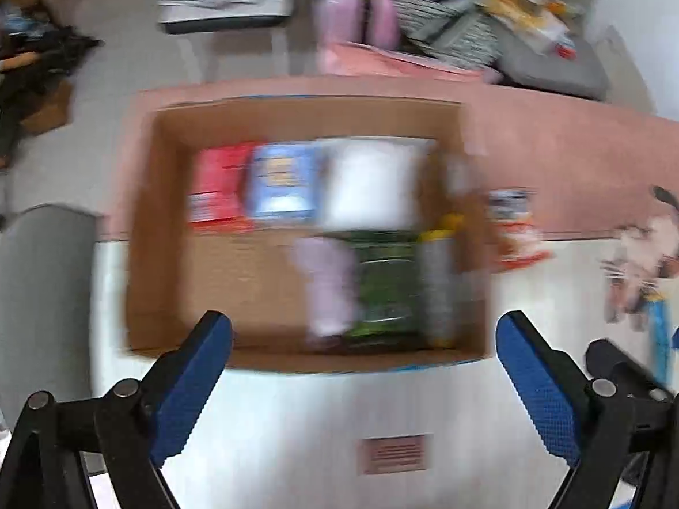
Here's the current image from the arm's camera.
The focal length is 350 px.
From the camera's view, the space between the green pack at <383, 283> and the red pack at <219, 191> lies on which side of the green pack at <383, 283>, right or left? Left
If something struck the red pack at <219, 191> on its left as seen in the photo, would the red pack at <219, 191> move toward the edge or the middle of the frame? The middle
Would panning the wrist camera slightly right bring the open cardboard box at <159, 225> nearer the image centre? No
